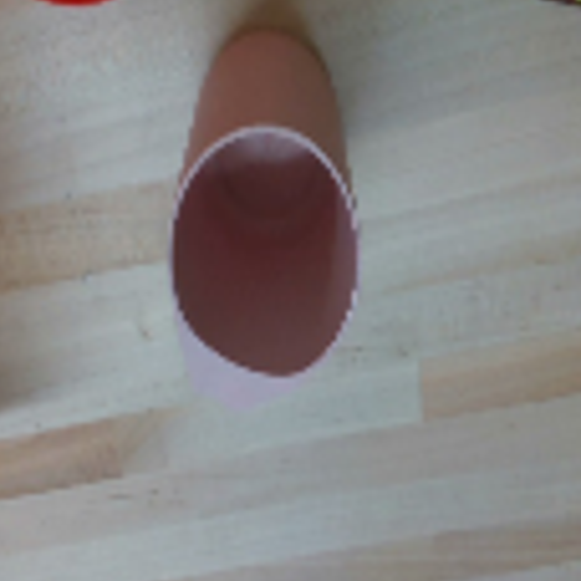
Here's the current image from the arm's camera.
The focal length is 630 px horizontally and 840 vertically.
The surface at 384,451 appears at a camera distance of 39.2 centimeters.
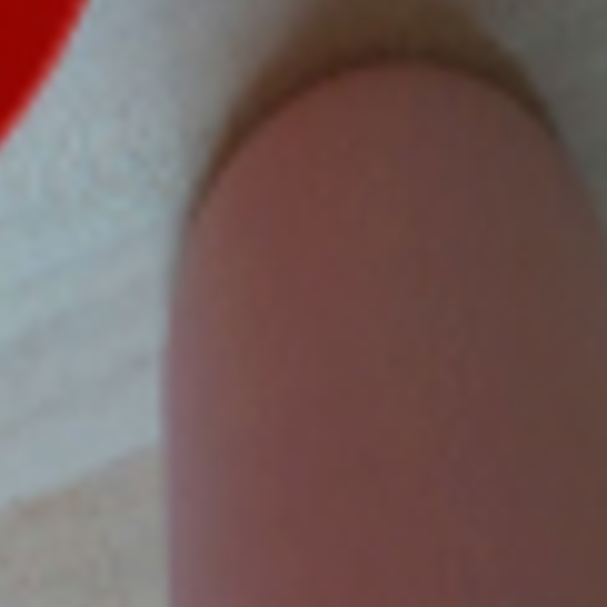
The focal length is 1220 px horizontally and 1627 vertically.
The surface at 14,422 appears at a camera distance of 21.1 centimeters.
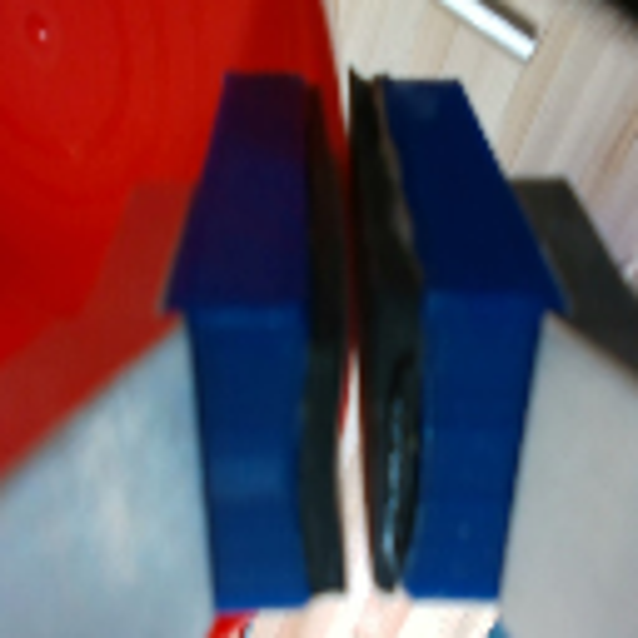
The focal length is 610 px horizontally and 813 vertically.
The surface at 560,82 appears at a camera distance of 51.0 centimeters.
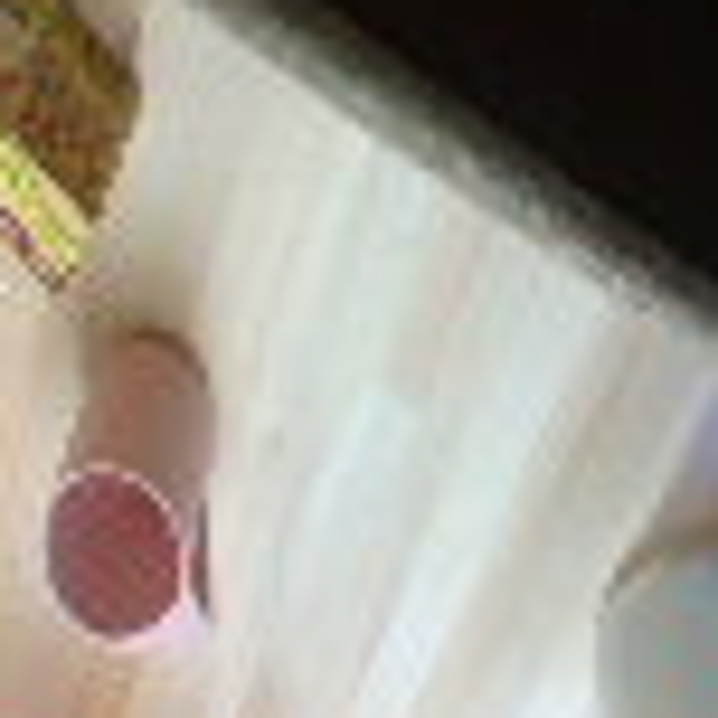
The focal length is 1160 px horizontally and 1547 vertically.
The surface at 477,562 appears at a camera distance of 70.5 centimeters.
